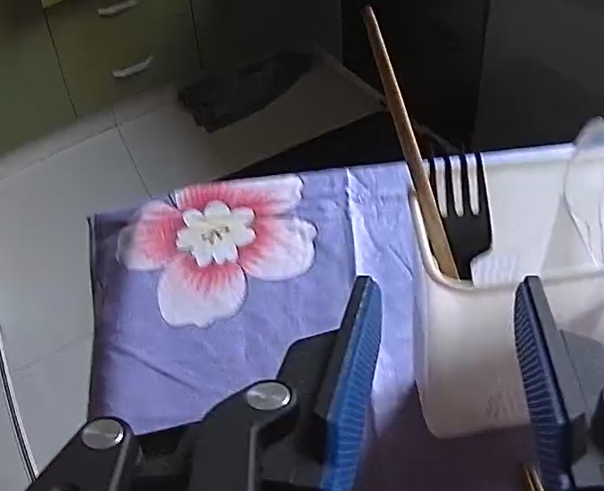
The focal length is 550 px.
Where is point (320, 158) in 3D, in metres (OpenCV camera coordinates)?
(0.053, -0.250, 1.579)

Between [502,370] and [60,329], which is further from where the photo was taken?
[60,329]

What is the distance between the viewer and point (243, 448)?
77mm

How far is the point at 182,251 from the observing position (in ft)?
1.375

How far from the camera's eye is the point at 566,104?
990mm

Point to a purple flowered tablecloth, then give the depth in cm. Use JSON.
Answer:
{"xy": [237, 344], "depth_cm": 35.8}

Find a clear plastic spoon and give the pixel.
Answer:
(590, 192)

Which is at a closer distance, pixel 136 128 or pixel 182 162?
pixel 182 162

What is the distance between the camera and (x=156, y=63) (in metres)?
1.707

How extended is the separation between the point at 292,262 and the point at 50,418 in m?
0.995

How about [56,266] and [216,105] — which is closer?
[56,266]

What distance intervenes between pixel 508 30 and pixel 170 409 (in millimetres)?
1030

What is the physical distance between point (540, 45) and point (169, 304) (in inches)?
36.47

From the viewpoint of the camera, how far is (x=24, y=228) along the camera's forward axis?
151.1cm

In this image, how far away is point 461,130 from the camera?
136.2cm

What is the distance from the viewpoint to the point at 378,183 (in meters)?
0.442

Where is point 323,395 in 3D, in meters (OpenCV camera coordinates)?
(0.003, 0.025, 0.089)

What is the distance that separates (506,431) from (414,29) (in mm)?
1254

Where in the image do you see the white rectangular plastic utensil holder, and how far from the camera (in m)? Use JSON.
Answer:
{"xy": [594, 290], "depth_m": 0.182}

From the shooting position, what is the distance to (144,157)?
5.484 ft
